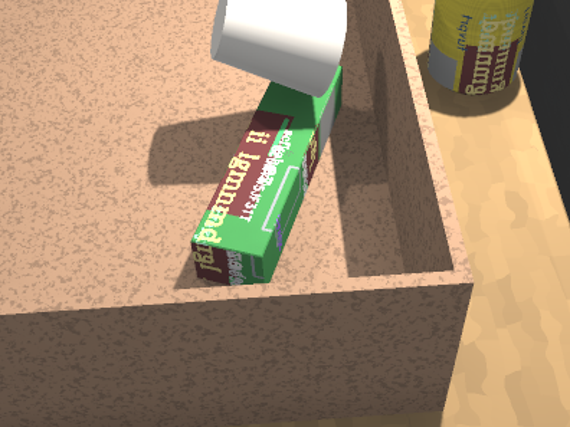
The distance separating pixel (290, 36) and the box located at (265, 186) is roughly 0.10 m.
The nearer to the camera, of pixel (213, 120) and the box located at (265, 186), is the box located at (265, 186).
The direct distance between pixel (524, 176) and the cup located at (281, 35) works out to 0.20 m.
Going straight from pixel (278, 230) to pixel (85, 265) covers 0.13 m.
